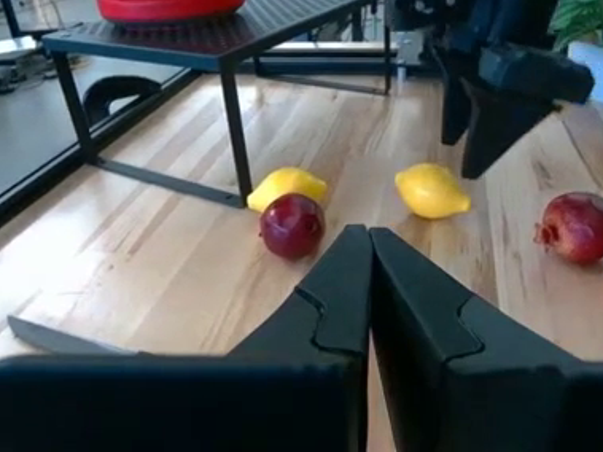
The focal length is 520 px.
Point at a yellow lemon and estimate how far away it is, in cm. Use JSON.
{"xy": [436, 199], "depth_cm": 40.7}
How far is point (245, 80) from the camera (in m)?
0.800
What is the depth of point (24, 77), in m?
3.970
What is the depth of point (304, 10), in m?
0.516
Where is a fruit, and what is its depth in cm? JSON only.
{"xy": [578, 228], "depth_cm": 34.6}
